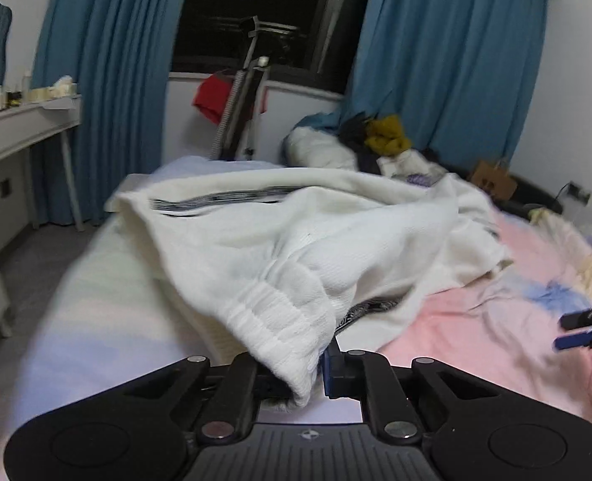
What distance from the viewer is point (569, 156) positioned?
144.8 centimetres

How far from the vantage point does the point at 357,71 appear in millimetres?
1442

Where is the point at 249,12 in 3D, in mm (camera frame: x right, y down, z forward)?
(-288, -1353, 1484)

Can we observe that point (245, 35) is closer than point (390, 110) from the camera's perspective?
Yes

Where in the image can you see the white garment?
(307, 232)

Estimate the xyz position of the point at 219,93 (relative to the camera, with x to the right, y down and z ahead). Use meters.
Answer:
(-0.373, -0.716, 1.381)

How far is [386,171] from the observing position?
4.273 feet

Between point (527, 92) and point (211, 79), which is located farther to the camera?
point (527, 92)

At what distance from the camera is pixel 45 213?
150.2cm

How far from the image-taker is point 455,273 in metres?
0.405

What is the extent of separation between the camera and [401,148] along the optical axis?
1.347m

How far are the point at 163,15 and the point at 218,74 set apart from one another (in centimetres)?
51.2

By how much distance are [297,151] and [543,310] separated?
113.1 cm

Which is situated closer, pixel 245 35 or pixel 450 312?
pixel 450 312

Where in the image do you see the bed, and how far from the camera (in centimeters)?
[475,320], 36.0 centimeters

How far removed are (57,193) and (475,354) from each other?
81.52 inches

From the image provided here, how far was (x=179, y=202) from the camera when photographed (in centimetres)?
36.9

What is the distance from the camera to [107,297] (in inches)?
10.04

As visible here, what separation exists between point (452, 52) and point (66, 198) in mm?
2536
